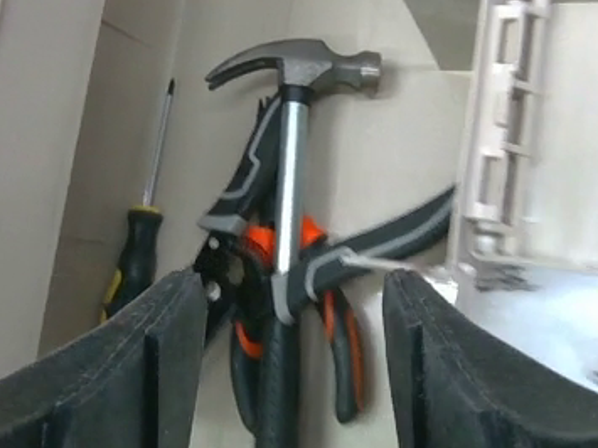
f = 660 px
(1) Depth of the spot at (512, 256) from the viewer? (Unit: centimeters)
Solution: about 19.4 centimeters
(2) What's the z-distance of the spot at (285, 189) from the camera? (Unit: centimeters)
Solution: about 30.7 centimeters
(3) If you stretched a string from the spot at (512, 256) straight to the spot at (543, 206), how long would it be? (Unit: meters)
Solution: about 0.019 meters
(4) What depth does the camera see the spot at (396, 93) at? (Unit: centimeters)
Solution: about 31.8 centimeters
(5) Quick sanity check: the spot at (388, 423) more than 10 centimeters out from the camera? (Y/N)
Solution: Y
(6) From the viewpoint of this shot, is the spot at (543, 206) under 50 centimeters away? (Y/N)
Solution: Y
